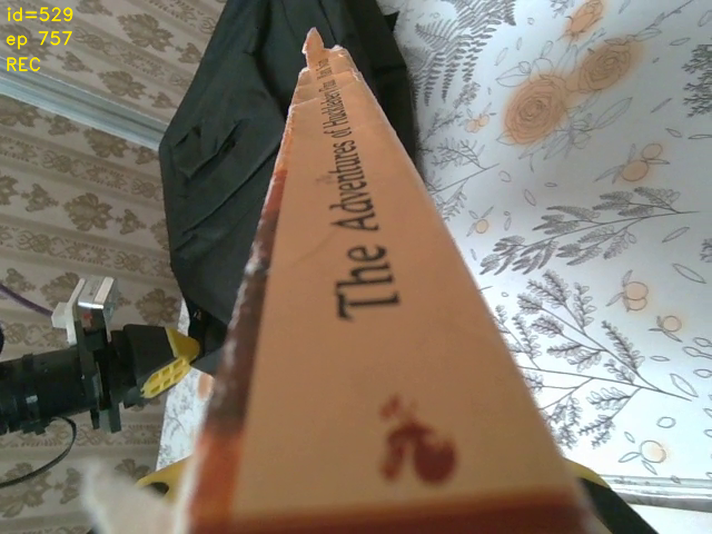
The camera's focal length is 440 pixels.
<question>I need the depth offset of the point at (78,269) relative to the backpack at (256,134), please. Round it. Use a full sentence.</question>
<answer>The point at (78,269) sits deeper in the scene than the backpack at (256,134), by 30 centimetres.</answer>
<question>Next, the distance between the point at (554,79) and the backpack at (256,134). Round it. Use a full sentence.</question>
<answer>Between the point at (554,79) and the backpack at (256,134), the distance is 26 centimetres.</answer>
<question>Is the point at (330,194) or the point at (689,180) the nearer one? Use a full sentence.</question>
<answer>Between the point at (330,194) and the point at (689,180), the one more in the foreground is the point at (330,194).</answer>
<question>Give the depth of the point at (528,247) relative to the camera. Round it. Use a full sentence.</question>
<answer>The estimated depth of the point at (528,247) from the camera is 25 centimetres.</answer>
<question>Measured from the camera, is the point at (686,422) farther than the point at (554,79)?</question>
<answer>No.</answer>
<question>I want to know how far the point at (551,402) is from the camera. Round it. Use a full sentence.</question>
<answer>The camera sees the point at (551,402) at a depth of 22 centimetres.</answer>
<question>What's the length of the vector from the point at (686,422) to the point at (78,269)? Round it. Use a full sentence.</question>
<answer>The point at (78,269) lies at a distance from the point at (686,422) of about 80 centimetres.</answer>
